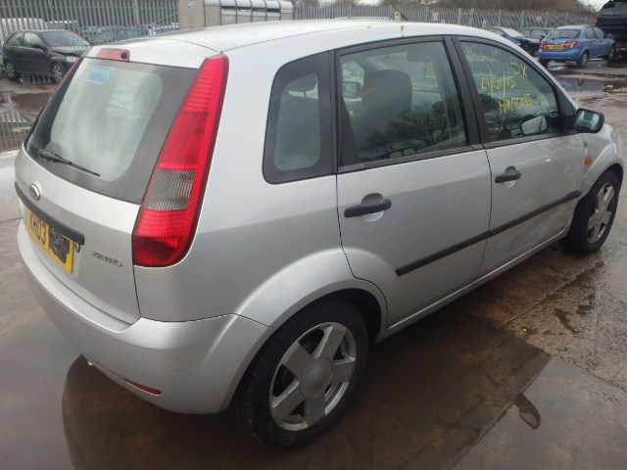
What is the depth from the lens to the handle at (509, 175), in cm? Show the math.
Edges: (494, 179), (521, 174)
Real size across the view ≈ 12.4 cm
Size in pixels = √((521 - 494)² + (179 - 174)²) = 27 px
Focal length ≈ 510 px
Depth = focal length × real size / size in pixels = 510 × 12.4 / 27 = 234.2 cm
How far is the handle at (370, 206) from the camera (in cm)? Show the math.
Edges: (343, 212), (391, 202)
Real size across the view ≈ 16.5 cm
Size in pixels = √((391 - 343)² + (212 - 202)²) = 49 px
Depth = focal length × real size / size in pixels = 510 × 16.5 / 49 = 171.7 cm
